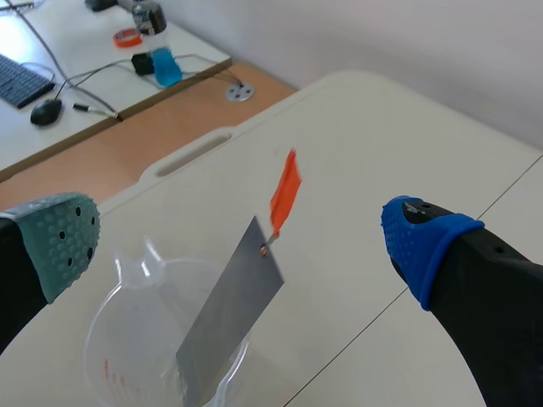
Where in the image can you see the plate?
[233, 313]

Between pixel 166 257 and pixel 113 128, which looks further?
pixel 113 128

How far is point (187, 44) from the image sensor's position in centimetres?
103.1

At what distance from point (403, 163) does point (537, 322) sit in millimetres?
339

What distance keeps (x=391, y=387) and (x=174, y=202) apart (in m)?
0.261

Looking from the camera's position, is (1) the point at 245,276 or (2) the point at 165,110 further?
(2) the point at 165,110

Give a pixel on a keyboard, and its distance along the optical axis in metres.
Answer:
(13, 77), 0.965 metres

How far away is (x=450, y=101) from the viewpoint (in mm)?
571

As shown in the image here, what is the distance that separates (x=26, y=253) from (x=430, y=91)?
0.639 m

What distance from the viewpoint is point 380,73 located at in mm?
647

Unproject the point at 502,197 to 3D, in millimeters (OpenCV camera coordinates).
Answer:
(228, -6, 340)

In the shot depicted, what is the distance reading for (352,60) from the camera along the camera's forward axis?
68.0 centimetres

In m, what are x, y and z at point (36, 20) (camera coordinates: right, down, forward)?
(-0.850, -0.663, 1.241)

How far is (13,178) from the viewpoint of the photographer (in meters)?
0.738

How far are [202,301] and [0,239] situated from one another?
0.594 ft

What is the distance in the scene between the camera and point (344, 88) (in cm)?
47.3

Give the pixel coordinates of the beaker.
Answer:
(135,345)

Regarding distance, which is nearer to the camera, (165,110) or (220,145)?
(220,145)

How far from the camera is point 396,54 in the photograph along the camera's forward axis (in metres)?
0.596

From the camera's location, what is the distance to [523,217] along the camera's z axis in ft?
1.065
